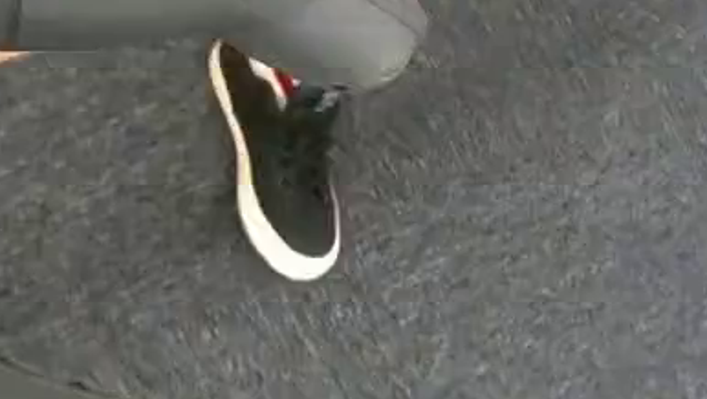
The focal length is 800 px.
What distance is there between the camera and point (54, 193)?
841 millimetres

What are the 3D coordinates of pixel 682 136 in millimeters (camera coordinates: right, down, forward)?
(499, -96, 1167)

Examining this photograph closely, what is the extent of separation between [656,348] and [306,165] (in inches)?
22.27

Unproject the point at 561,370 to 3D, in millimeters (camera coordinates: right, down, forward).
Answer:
(270, 222, 995)

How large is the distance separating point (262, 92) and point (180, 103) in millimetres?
112

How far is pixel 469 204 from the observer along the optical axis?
1.010 metres

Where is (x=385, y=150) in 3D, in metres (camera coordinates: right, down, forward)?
(0.042, -0.059, 0.987)

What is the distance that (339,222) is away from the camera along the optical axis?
3.095ft

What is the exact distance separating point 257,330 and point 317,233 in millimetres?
128

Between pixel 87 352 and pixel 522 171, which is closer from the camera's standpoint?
pixel 87 352

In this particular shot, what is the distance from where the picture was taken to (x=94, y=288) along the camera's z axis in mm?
831

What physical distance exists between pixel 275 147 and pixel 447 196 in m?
0.260

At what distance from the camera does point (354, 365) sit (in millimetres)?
905

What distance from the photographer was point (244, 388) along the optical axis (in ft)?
2.810

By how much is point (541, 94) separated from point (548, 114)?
3.0cm

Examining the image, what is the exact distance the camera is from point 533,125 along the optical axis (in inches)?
42.37

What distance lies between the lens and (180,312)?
33.64 inches

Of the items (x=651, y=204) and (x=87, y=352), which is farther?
(x=651, y=204)

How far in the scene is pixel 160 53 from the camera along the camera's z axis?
917 millimetres

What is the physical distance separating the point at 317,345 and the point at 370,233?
0.149 metres
